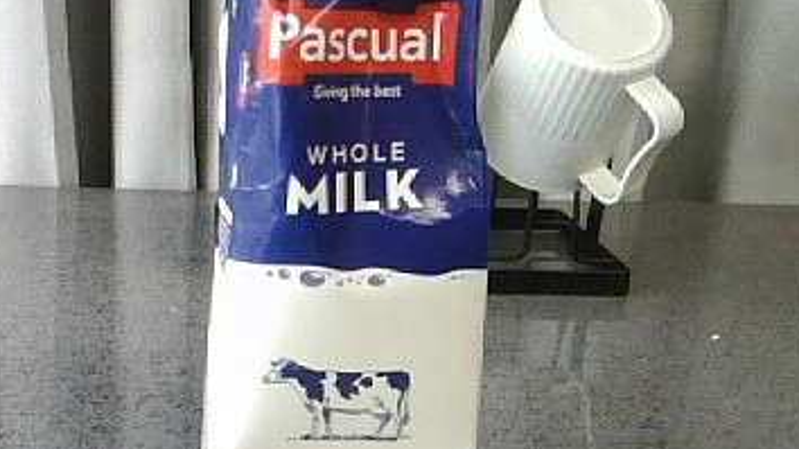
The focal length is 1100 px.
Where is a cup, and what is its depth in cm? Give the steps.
Pixel: (592, 32)
Edges: (499, 48), (683, 124)
Apparent span = √((683 - 499)² + (124 - 48)²) = 199 px
Physical span ≈ 9.8 cm
Distance from the camera = focal length × physical span / apparent span = 1100 × 9.8 / 199 = 54.2 cm
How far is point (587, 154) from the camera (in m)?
0.58
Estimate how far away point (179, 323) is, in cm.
52.8
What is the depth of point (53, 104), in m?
0.73
